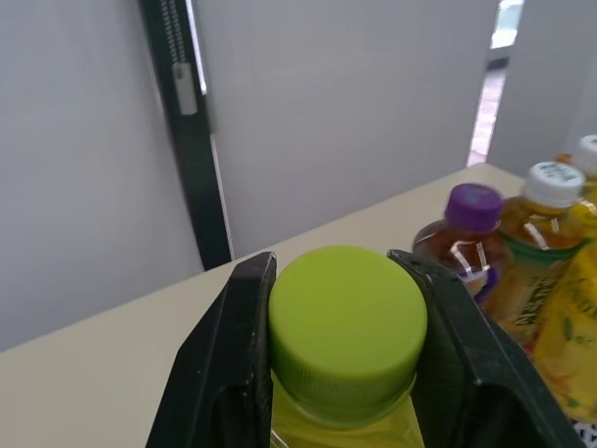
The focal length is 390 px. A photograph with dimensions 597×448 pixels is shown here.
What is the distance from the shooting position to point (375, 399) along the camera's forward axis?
2.73 inches

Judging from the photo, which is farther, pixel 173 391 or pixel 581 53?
pixel 581 53

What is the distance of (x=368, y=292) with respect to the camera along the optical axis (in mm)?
77

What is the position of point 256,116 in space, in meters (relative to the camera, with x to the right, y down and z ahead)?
(-0.075, -0.195, 0.698)

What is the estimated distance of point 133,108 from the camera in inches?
22.73

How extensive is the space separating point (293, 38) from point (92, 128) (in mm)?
360

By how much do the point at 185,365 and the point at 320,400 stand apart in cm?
2.6

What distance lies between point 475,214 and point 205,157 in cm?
52.7

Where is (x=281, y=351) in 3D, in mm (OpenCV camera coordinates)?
(-3, 24, 71)

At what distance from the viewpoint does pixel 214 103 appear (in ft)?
2.107

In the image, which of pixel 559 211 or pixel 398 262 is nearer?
pixel 398 262

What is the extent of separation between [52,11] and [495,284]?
0.578 metres

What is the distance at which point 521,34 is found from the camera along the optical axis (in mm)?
894

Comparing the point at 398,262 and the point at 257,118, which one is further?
the point at 257,118

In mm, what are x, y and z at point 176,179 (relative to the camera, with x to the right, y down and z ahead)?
(-216, -79, 681)

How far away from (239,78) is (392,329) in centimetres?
64.3

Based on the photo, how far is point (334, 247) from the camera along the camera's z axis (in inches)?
3.42

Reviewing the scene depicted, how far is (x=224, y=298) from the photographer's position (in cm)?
7.4

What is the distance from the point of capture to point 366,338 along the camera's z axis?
0.227ft

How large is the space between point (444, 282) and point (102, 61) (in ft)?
1.944

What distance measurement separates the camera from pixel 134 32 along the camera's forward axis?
1.754 ft

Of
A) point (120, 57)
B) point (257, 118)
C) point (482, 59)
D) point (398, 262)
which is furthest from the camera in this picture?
point (482, 59)

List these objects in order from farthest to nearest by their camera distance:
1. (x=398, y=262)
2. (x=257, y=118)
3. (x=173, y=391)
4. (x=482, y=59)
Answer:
(x=482, y=59)
(x=257, y=118)
(x=398, y=262)
(x=173, y=391)
